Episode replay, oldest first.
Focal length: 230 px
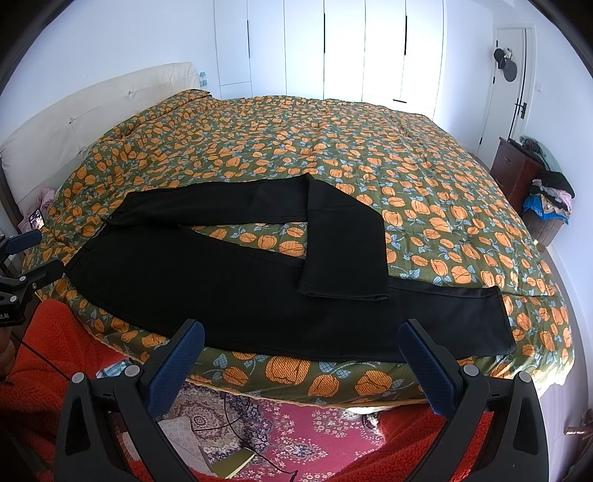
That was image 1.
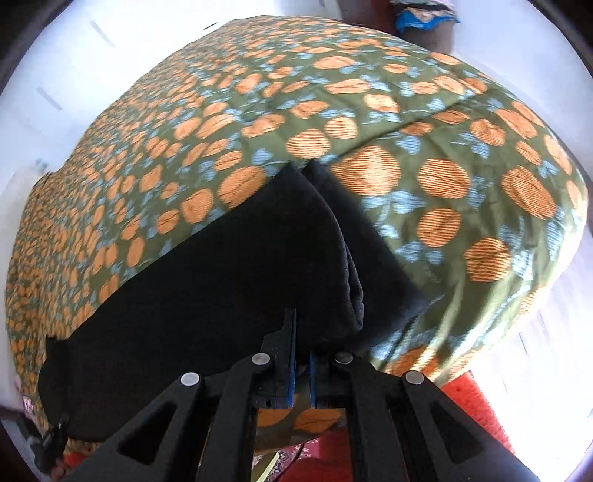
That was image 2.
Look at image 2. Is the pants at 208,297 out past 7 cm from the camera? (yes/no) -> Yes.
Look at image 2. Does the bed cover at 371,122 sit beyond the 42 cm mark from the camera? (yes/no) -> No.
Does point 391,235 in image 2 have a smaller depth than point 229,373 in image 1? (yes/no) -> Yes.
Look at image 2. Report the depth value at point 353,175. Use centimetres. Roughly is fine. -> 16 cm.
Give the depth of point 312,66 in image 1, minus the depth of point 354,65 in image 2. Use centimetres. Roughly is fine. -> 150 cm.
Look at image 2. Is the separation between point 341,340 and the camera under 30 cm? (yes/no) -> Yes.
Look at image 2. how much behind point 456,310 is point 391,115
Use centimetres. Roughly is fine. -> 7 cm.
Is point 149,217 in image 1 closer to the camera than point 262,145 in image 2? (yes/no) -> No.
